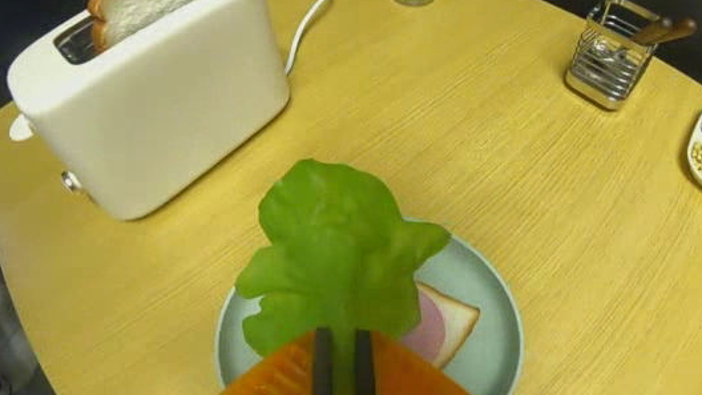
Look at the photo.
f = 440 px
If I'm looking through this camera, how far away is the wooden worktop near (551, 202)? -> I'd estimate 34.4 cm.
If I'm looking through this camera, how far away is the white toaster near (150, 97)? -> I'd estimate 27.5 cm.
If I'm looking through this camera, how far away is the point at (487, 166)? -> I'd estimate 37.0 cm.
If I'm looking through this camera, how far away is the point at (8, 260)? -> I'd estimate 33.3 cm.
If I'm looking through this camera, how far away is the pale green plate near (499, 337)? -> I'd estimate 26.5 cm.
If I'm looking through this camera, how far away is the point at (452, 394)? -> I'd estimate 10.7 cm.
